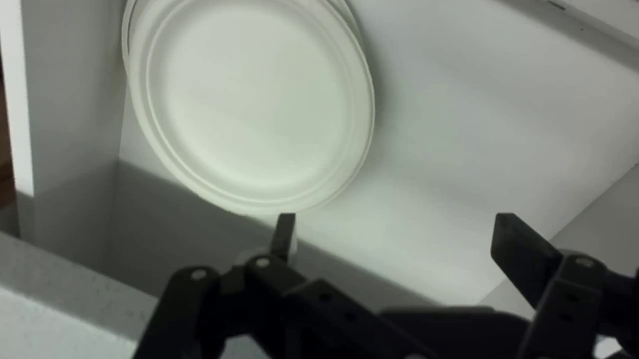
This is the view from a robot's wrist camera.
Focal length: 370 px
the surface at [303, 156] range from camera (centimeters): 26.6
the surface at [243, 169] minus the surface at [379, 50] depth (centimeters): 4.3
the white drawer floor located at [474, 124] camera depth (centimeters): 25.6
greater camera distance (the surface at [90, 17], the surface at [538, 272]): surface at [90, 17]
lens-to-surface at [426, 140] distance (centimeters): 26.9
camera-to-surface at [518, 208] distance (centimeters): 28.0
